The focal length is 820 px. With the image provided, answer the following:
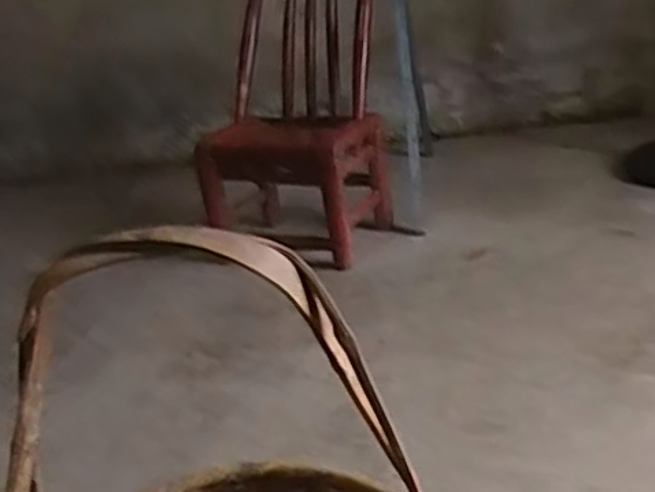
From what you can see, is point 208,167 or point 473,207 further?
point 473,207

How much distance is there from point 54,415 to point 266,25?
3.328 feet

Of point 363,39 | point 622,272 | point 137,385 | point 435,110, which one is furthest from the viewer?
point 435,110

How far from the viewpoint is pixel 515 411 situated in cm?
128.5

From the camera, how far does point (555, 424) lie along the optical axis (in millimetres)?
1291

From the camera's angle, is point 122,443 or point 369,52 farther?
point 369,52

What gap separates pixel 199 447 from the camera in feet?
4.554

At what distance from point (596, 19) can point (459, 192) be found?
74.4 centimetres

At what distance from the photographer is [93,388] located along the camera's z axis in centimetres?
125.2

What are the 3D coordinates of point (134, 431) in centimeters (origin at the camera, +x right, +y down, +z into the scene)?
(-29.6, 28.4, 128.5)

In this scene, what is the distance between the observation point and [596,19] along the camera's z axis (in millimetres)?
2309

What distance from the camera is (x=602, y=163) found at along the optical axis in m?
2.064

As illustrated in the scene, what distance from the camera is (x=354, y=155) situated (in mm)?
1710

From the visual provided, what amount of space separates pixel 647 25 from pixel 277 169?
1235mm

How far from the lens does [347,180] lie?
1.641 metres

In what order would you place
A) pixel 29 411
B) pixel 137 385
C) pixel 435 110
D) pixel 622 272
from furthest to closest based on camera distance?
1. pixel 435 110
2. pixel 622 272
3. pixel 137 385
4. pixel 29 411

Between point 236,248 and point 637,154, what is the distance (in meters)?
1.693

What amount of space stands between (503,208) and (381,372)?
0.831 m

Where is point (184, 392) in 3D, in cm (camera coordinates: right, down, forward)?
(-25.0, 25.6, 145.7)

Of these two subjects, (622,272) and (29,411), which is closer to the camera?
(29,411)

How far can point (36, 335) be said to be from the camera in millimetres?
504

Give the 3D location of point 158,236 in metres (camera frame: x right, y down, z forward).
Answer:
(-0.098, -0.006, 0.481)

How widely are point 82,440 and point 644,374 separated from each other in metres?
0.892
